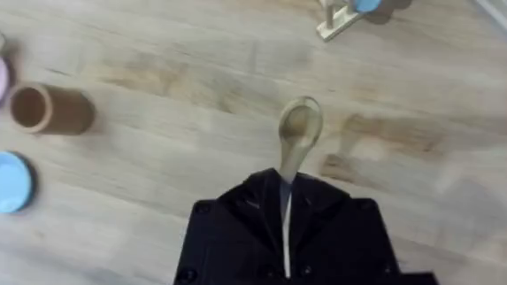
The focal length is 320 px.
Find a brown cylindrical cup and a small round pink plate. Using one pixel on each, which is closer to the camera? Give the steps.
Brown cylindrical cup: at (51, 110), depth ≈ 34.9 cm
Small round pink plate: at (2, 72), depth ≈ 40.7 cm
Comparison: 34.9 < 40.7
Closer to the camera: brown cylindrical cup
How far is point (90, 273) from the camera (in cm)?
41.2
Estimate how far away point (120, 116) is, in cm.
40.0
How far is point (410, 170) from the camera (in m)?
0.359
